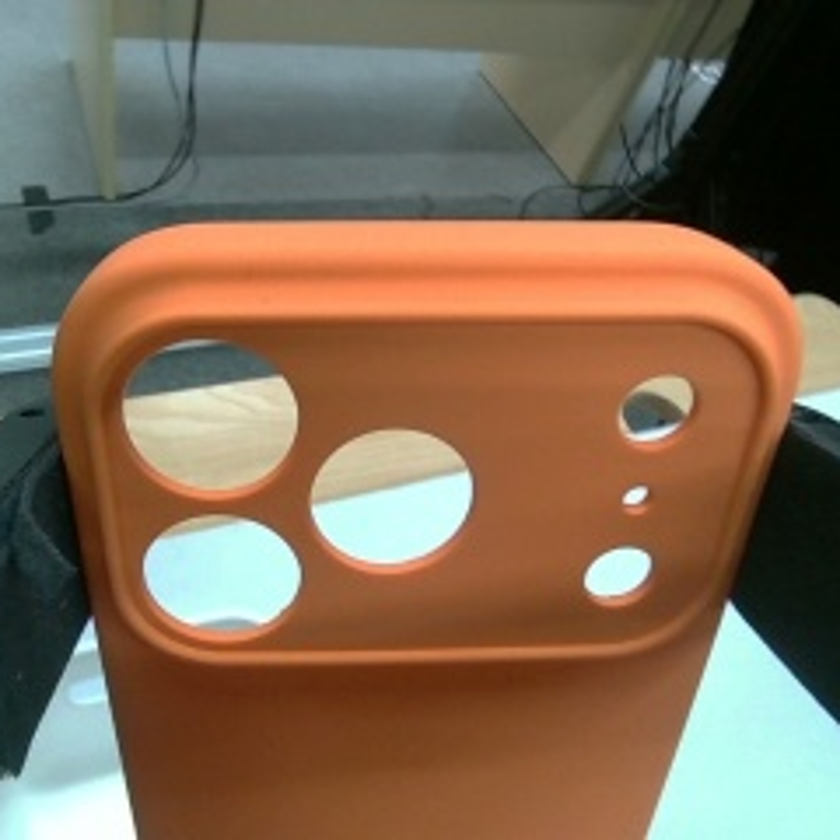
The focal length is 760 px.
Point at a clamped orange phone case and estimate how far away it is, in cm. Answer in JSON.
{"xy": [453, 701], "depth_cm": 8.4}
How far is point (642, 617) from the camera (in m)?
0.08
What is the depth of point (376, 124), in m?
1.92
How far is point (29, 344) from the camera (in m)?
1.24
